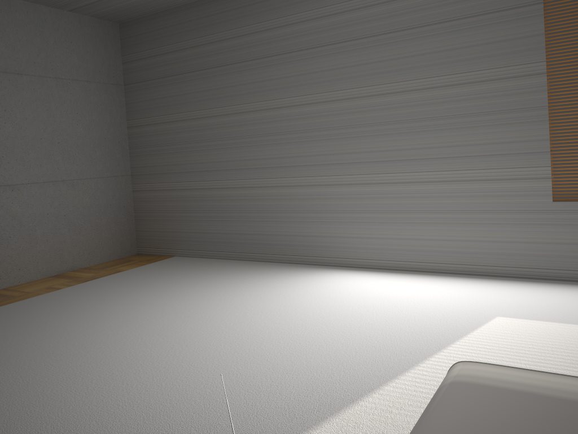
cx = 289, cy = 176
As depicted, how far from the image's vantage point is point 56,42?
19.5ft

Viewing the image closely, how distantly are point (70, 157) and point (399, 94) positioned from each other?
3955 mm

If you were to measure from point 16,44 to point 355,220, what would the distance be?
13.7 feet

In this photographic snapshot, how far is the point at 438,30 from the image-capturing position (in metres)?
4.55

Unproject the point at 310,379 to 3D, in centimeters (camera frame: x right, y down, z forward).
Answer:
(12, 108, 266)

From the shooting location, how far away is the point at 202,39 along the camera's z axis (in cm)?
600

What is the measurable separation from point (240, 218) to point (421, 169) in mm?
2248

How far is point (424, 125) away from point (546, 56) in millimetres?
1148

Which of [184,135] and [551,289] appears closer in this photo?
[551,289]

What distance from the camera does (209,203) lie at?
6122mm

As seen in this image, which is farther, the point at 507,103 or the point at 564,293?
the point at 507,103

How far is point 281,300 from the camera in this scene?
415 cm

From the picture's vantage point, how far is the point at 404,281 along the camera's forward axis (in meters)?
4.51

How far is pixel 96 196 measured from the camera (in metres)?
6.34

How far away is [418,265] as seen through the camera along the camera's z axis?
4.80m

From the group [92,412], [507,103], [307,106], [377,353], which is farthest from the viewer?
[307,106]

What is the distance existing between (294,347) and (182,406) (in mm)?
872

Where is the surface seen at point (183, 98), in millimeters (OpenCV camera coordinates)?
(-1322, -985, 6231)

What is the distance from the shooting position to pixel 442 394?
4.47 feet

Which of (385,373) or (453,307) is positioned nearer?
(385,373)

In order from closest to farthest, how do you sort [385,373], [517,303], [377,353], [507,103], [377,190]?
[385,373], [377,353], [517,303], [507,103], [377,190]

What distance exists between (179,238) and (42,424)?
13.4 ft

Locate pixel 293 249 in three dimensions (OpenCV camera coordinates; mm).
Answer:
(53, 802, 5532)
